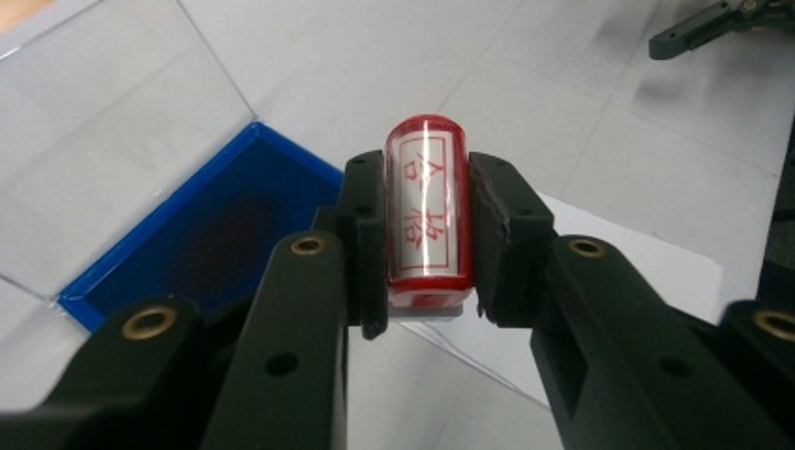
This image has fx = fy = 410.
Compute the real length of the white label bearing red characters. Around 1.4 inches.
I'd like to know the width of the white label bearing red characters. Around 0.6 inches.
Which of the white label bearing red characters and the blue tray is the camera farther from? The blue tray.
